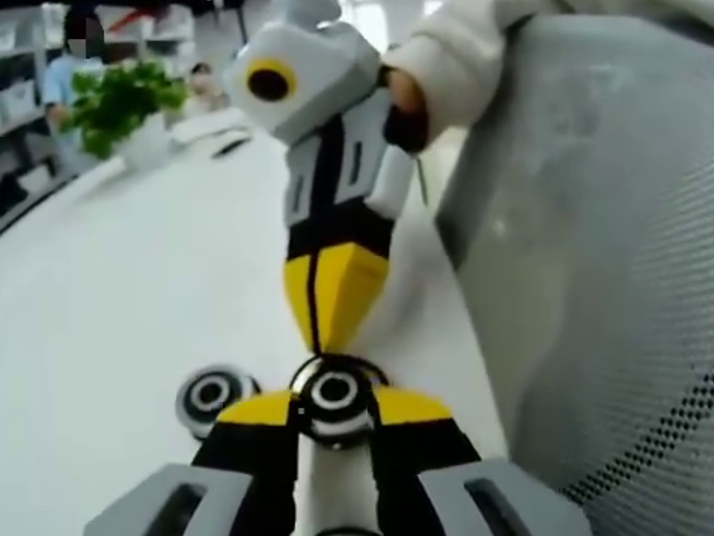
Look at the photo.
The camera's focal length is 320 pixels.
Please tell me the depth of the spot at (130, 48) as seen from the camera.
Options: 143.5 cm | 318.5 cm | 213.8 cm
213.8 cm
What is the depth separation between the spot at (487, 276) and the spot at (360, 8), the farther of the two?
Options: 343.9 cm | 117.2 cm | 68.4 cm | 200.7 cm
343.9 cm
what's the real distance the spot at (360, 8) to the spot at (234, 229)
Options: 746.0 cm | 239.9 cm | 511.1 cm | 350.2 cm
511.1 cm
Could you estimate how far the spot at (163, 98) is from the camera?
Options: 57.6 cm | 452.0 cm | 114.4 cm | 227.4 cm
57.6 cm
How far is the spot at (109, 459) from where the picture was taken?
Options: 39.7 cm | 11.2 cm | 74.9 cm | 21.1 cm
11.2 cm
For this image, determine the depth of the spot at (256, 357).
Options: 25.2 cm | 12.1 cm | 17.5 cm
17.5 cm
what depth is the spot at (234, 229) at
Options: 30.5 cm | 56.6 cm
30.5 cm
